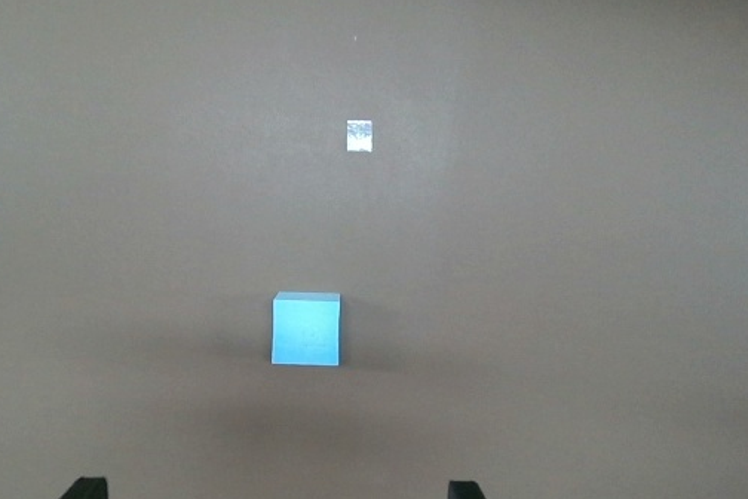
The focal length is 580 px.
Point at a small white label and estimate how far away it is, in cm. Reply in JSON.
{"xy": [359, 126], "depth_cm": 56.3}
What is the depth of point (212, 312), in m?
0.58
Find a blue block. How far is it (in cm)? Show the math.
Position in the image: (306, 318)
Edge pixels: (305, 365), (307, 293)
Apparent size = √((307 - 305)² + (365 - 293)²) = 72 px
Physical size ≈ 6.5 cm
Depth = focal length · physical size / apparent size = 580 · 6.5 / 72 = 52.4 cm
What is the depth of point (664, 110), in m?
0.56
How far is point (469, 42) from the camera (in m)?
0.55
